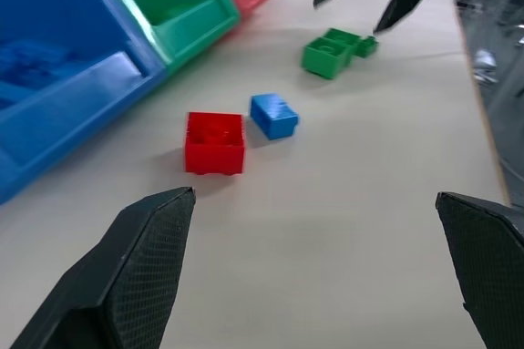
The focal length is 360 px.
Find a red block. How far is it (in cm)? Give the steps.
Location: (215, 136)
Edge pixels: (213, 172), (215, 113)
Apparent size = √((215 - 213)² + (172 - 113)²) = 59 px
Physical size ≈ 3.3 cm
Distance from the camera = focal length · physical size / apparent size = 360 · 3.3 / 59 = 20.1 cm
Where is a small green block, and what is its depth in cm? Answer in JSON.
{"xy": [367, 46], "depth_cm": 34.0}
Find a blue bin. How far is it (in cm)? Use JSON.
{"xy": [77, 58], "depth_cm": 21.1}
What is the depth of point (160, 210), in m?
0.078
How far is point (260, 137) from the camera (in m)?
0.232
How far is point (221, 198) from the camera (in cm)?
18.9
